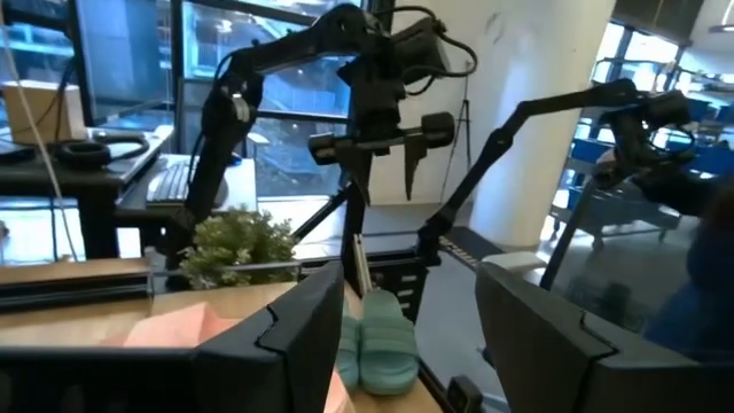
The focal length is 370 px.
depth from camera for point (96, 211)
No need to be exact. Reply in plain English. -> The camera sees point (96, 211) at a depth of 0.91 meters.
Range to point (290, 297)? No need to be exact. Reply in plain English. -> Point (290, 297) appears at a camera distance of 0.08 meters.
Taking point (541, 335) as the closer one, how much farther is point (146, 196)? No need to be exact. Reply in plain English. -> Depth-wise, point (146, 196) exceeds point (541, 335) by 0.92 meters.
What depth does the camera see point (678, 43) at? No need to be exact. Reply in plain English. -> In camera coordinates, point (678, 43) has a depth of 3.78 meters.
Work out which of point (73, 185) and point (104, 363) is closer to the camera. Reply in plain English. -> Of the two, point (73, 185) and point (104, 363), the one nearest the camera is point (104, 363).
